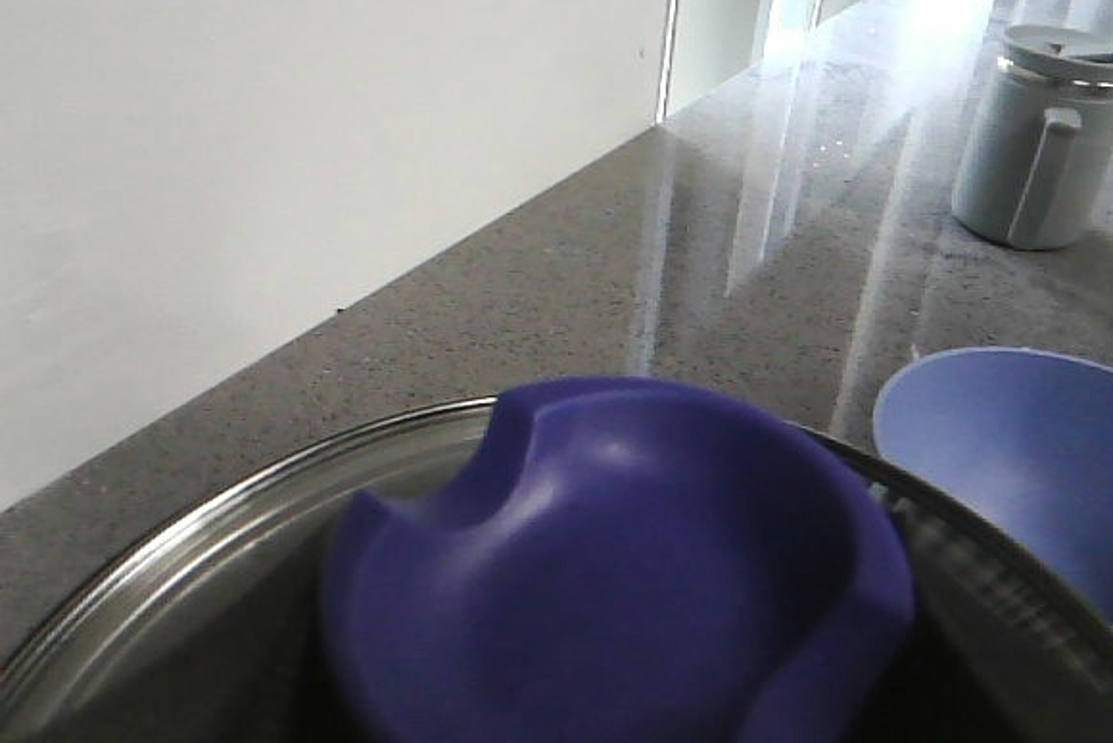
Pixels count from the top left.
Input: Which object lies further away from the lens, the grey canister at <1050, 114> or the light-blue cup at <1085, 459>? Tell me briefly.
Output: Farther: the grey canister
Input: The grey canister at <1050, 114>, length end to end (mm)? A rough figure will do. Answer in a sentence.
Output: It comes to about 144 mm.
